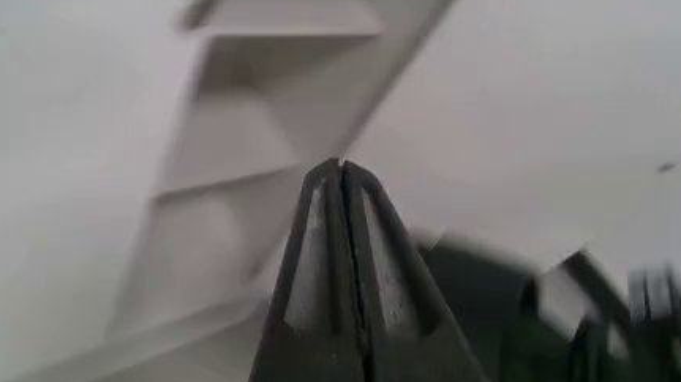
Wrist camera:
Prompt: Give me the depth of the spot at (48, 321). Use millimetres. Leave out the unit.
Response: 224

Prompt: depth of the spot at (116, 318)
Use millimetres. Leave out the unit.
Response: 263

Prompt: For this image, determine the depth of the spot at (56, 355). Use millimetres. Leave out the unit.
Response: 246

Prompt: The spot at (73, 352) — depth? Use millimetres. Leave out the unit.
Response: 254

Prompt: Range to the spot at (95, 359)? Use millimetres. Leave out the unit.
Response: 271

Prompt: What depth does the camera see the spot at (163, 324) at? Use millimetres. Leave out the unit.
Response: 301

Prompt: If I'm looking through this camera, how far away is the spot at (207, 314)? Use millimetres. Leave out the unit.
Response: 335

